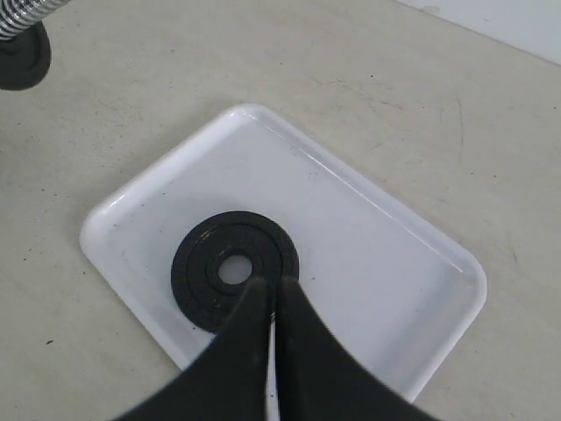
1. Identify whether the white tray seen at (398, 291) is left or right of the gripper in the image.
For the white tray seen at (398, 291), it's right.
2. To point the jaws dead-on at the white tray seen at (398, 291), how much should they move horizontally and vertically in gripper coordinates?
You'd move 3.5 inches to the right and 4.1 inches down.
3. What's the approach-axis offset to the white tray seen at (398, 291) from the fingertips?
Around 6.5 inches to go.
